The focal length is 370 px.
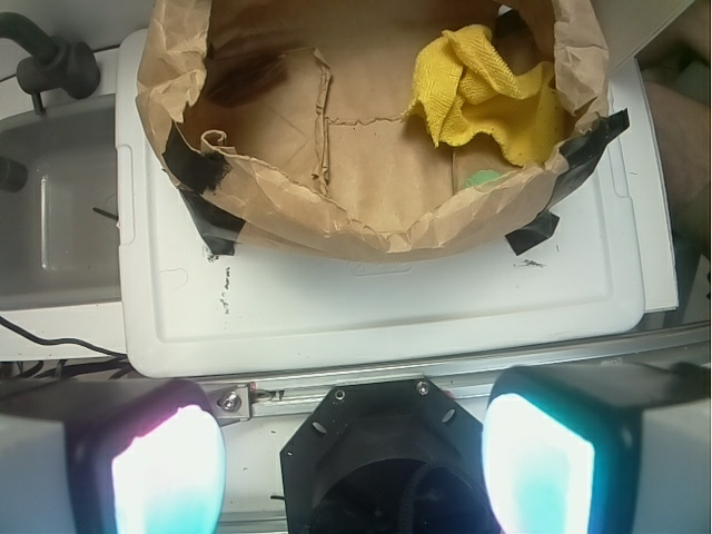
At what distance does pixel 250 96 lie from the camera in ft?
0.942

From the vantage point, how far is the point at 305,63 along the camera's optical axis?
28.7 cm

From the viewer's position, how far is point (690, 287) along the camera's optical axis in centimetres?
27.9

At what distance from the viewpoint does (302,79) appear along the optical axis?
287mm

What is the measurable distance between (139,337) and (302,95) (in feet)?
0.751

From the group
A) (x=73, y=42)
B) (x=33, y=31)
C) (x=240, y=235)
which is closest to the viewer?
(x=240, y=235)

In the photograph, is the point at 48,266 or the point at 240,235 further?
the point at 48,266

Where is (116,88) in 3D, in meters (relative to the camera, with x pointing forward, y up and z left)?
(0.306, 0.161, 0.195)

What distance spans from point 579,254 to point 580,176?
13.1 centimetres

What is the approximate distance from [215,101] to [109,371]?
9.35 inches

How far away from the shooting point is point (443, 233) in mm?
158

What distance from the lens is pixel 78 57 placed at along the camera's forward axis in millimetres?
288

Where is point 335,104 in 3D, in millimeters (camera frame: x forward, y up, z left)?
(288, 133, 2)

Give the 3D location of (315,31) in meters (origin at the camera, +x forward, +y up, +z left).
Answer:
(0.284, 0.192, 0.018)

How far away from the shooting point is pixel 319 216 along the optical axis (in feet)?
0.513

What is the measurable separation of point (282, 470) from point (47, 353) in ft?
0.759

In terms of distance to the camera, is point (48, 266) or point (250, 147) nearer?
point (250, 147)

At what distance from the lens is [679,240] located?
0.284 meters

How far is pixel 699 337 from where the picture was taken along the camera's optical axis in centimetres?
27.3

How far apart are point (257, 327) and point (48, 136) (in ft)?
0.934

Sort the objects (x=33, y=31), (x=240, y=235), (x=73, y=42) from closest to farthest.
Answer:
(x=240, y=235)
(x=33, y=31)
(x=73, y=42)

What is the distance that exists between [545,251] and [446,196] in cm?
8.8
